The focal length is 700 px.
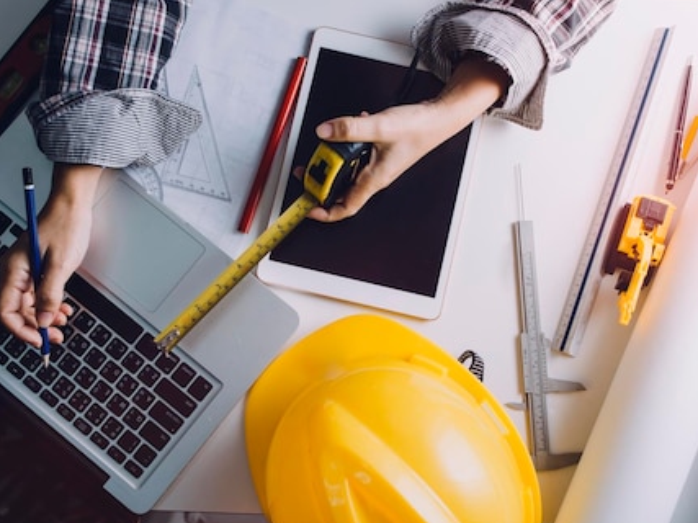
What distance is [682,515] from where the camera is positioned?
69 cm

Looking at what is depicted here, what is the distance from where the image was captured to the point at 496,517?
581 mm

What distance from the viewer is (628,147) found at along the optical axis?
28.4 inches

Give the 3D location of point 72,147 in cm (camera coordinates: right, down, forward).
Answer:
(-26, -11, 67)

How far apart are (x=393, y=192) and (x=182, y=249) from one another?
8.7 inches

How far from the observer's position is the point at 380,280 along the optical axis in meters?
0.71

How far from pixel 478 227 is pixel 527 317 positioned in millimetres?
103

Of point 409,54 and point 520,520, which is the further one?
point 409,54

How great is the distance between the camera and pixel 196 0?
29.2 inches

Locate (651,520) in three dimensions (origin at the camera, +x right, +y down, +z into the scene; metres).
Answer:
(0.26, 0.23, 0.62)

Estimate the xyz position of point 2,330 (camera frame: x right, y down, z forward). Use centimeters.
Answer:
(-34, 7, 71)

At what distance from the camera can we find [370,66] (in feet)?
2.41

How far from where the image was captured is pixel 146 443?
0.69 meters

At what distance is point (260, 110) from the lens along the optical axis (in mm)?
734

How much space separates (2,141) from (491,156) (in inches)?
20.0

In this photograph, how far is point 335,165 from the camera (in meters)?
0.65

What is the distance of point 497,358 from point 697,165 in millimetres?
290

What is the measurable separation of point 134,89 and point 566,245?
18.2 inches

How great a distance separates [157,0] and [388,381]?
1.42 ft
